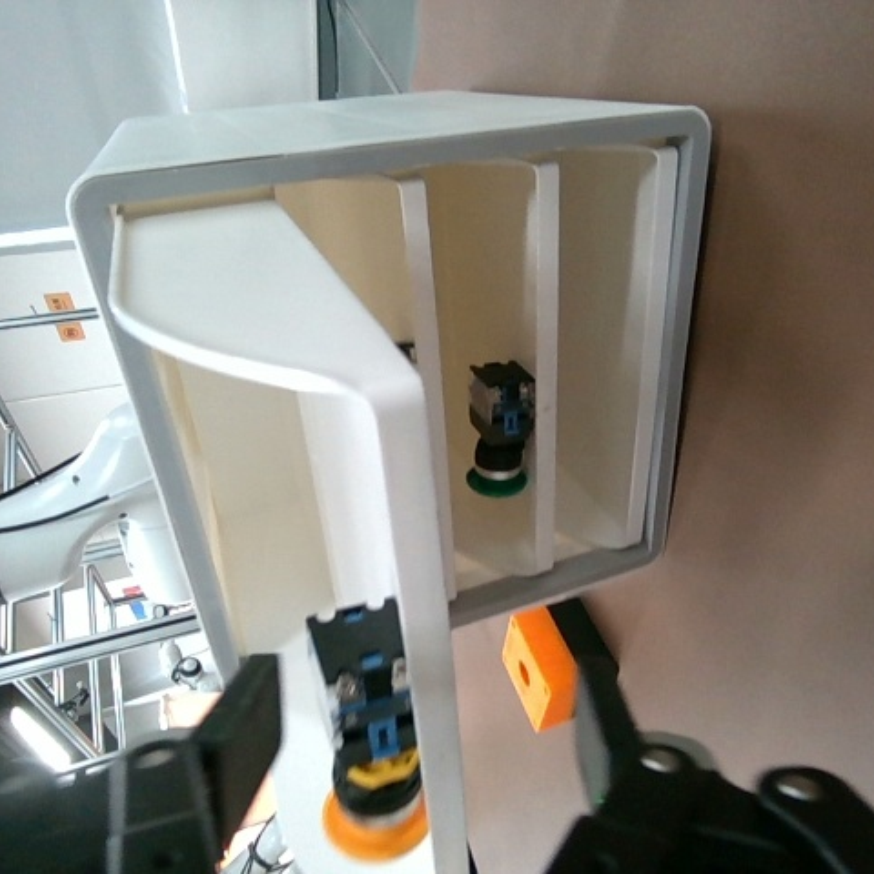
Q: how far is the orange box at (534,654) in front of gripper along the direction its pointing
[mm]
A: Around 403 mm to go.
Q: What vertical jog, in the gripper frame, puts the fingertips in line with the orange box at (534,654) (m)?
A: The up/down move of the end effector in its own frame that lines it up with the orange box at (534,654) is 0.15 m down.
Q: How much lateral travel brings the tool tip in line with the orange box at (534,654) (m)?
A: 0.06 m to the right to line up with the orange box at (534,654).
